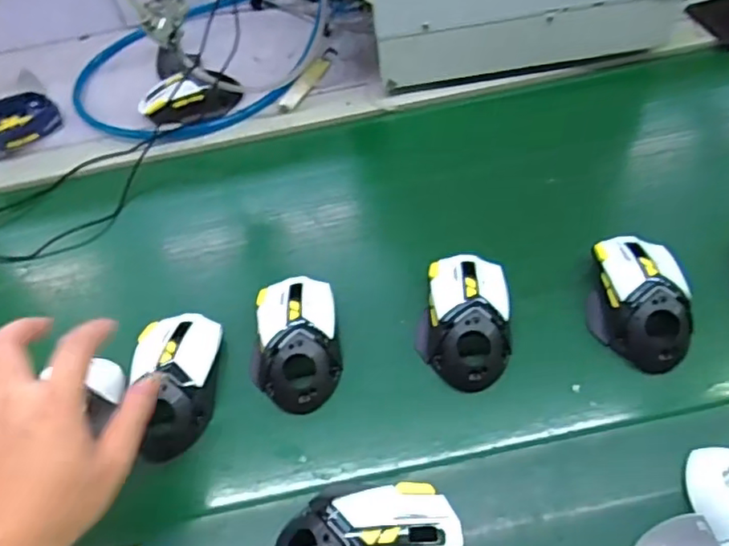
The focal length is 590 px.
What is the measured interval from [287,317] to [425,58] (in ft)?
1.13

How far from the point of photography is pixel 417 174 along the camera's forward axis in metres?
0.64

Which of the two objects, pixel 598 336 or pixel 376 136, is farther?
pixel 376 136

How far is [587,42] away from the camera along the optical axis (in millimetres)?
660

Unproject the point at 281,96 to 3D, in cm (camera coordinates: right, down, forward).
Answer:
(-9.7, -20.6, 69.4)

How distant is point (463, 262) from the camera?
1.692 feet

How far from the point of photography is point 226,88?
704 mm

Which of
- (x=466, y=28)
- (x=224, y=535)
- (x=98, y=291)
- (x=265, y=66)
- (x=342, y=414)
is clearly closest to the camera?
(x=224, y=535)

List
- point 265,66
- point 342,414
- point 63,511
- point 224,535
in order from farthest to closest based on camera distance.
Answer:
point 265,66 > point 342,414 > point 224,535 > point 63,511

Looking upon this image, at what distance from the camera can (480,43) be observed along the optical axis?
0.64 m

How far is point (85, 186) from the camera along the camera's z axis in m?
0.64

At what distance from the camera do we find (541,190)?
592mm

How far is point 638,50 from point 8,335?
69.2 cm

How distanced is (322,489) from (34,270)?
36.7 cm

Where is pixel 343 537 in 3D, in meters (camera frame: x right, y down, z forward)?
(-0.013, 0.163, 0.366)

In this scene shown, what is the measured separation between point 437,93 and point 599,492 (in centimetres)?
45.6

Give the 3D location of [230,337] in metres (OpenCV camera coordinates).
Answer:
(-0.119, 0.057, 0.528)

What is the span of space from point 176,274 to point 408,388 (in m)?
0.26

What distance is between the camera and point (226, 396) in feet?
1.61

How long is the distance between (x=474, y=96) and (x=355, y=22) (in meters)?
0.21

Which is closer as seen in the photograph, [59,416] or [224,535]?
[59,416]

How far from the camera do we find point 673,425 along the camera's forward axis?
429 millimetres

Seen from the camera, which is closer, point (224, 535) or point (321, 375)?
point (224, 535)
